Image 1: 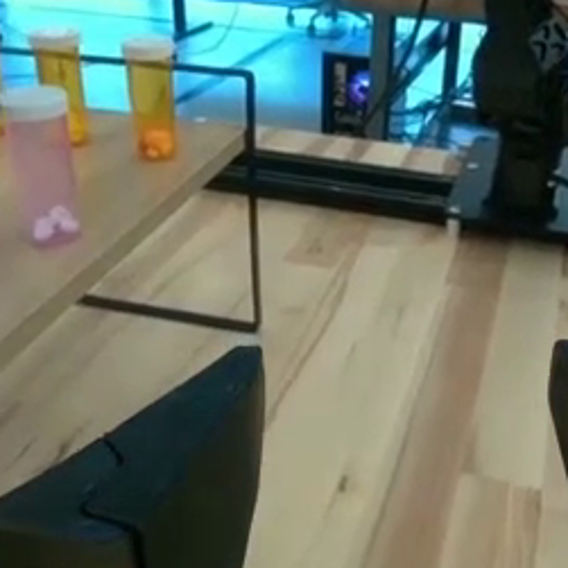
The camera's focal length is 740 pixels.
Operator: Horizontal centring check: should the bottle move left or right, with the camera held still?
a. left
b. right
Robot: b.
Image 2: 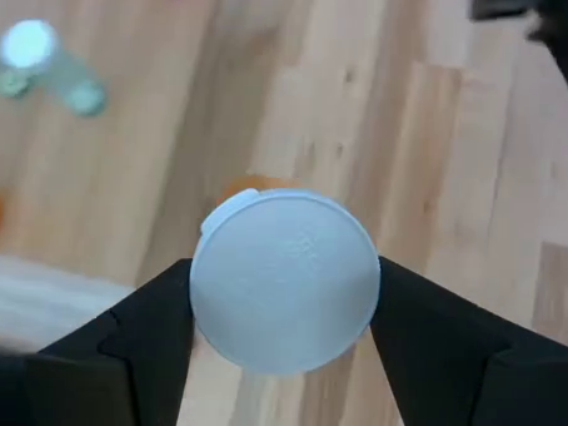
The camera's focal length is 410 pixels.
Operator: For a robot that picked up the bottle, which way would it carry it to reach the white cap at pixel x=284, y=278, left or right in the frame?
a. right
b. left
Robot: a.
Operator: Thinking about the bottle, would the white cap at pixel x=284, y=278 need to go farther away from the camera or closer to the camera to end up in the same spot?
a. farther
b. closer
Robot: a.
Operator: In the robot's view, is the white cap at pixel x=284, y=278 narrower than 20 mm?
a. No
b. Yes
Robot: a.
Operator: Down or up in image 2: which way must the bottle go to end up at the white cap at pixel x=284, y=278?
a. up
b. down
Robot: b.
